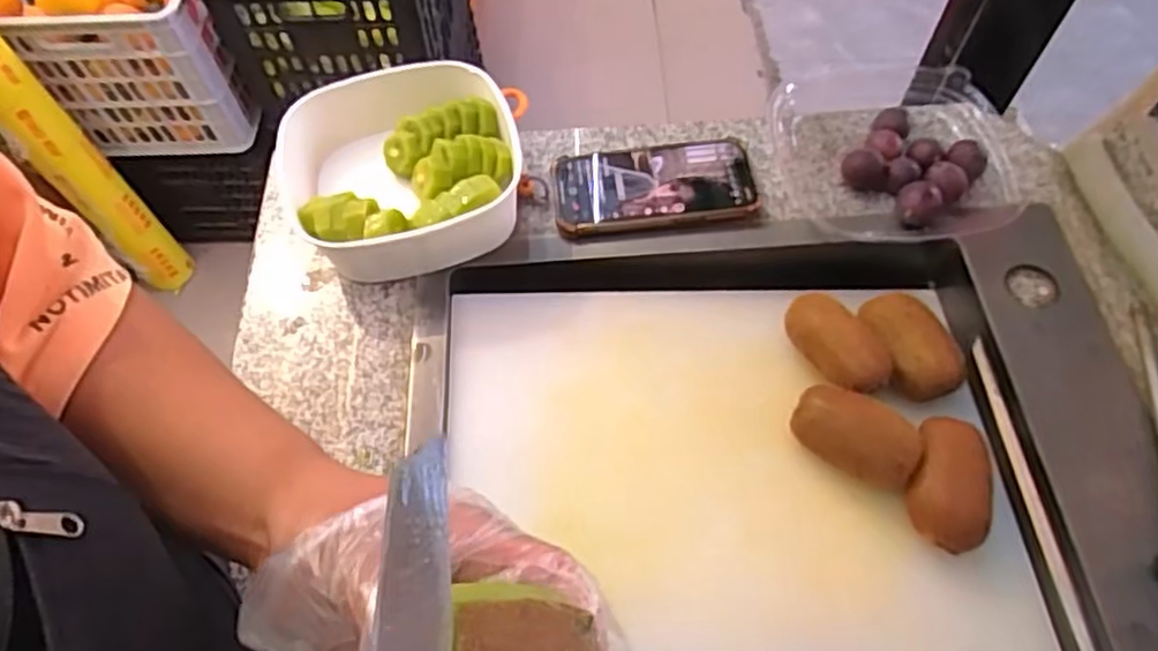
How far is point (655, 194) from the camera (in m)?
0.578
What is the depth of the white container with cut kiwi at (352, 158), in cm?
58.1
